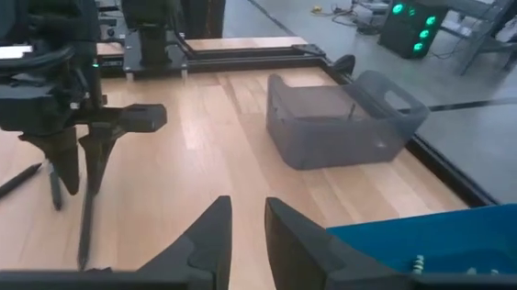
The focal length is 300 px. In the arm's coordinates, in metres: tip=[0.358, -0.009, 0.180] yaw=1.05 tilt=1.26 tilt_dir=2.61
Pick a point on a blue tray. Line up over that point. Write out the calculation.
Blue tray: at (463, 239)
Going straight down, the gripper lands: below the image
Error right in the image ≈ 0.243 m
Error up in the image ≈ 0.117 m
Image right, in the arm's axes = (cos(yaw), sin(yaw)) = (cos(1.05), sin(1.05)) = (0.498, 0.867)
Image up, in the arm's axes = (-sin(yaw), cos(yaw)) = (-0.867, 0.498)
Move = error right × image right + error up × image up = 0.243 × (0.498, 0.867) + 0.117 × (-0.867, 0.498) = (0.020, 0.269) m
Goal = tip + move = (0.358, -0.009) + (0.020, 0.269) = (0.378, 0.260) m
Length of the move = √(0.020² + 0.269²) = 0.270 m
Lined up before the move (within 0.02 m)? 0.270 ≥ 0.02, so no
